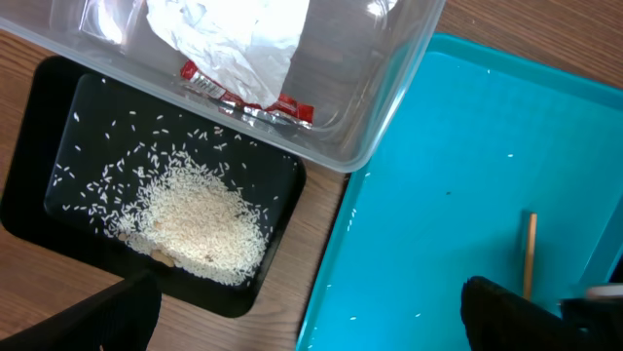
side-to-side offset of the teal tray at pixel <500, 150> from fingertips About 199 mm right.
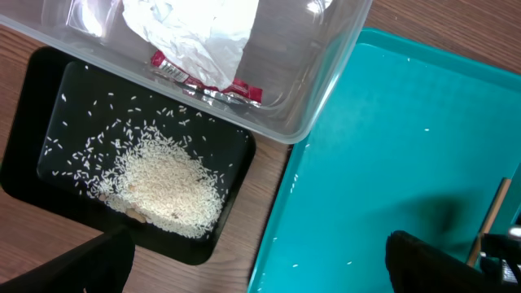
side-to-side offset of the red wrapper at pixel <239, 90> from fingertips About 23 mm left.
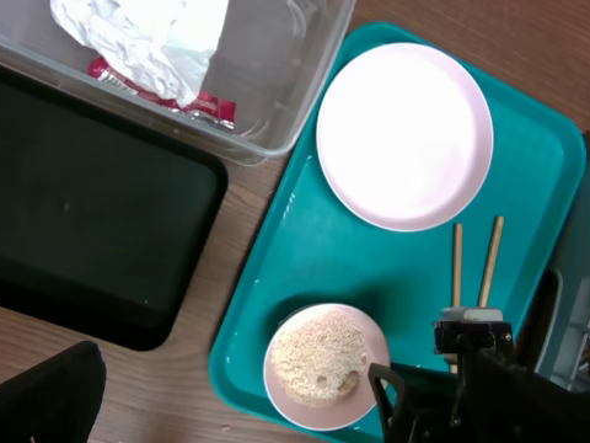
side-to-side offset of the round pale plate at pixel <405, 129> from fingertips About 122 mm right.
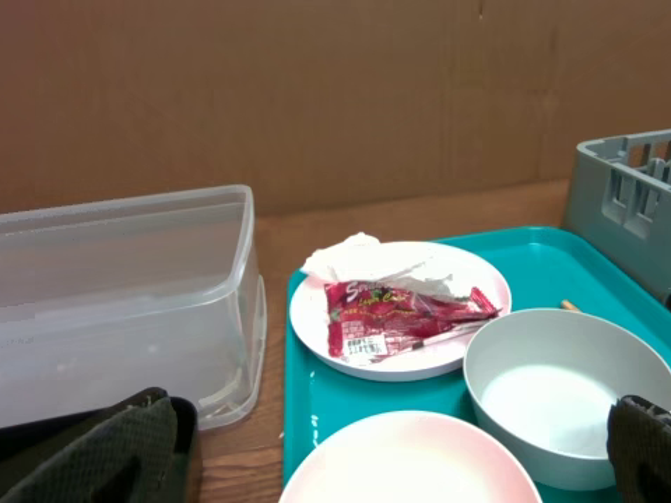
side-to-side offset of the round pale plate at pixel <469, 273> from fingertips About 70 mm right.
